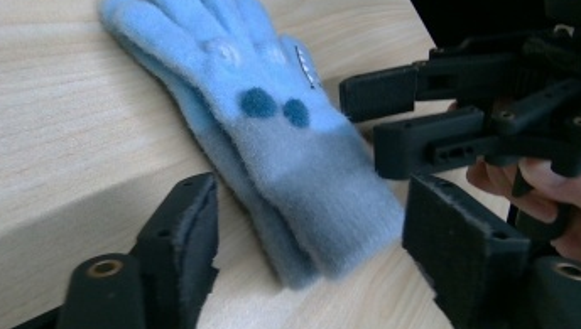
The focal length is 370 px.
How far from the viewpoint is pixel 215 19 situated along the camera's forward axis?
0.468 ft

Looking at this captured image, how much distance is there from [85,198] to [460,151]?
128mm

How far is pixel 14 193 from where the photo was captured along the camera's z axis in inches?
3.45

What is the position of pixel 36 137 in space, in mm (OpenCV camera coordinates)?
(-68, -7, 96)

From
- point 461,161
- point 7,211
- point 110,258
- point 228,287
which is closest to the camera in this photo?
point 110,258

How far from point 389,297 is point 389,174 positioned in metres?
0.067

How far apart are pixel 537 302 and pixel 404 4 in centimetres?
35.8

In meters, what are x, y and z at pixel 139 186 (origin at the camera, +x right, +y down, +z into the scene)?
(-0.046, 0.007, 0.110)

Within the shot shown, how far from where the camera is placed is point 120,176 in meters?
0.108

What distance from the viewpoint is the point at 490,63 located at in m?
0.184

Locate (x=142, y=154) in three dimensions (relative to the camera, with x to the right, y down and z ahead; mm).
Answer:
(-47, -3, 115)

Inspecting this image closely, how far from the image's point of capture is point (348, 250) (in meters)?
0.120

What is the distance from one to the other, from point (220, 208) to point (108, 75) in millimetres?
57

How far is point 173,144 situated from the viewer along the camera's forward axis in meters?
0.124

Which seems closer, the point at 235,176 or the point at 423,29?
the point at 235,176

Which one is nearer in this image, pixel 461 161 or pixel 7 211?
pixel 7 211

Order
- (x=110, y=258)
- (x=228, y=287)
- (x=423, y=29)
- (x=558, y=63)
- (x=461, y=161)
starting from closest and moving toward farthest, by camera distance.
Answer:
(x=110, y=258) → (x=228, y=287) → (x=461, y=161) → (x=558, y=63) → (x=423, y=29)

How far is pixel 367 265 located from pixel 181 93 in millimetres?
113

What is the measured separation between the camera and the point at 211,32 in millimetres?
135

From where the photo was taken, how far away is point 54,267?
87 millimetres

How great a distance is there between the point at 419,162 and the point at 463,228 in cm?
6.9

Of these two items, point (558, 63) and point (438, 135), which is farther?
point (558, 63)

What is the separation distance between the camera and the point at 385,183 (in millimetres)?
147
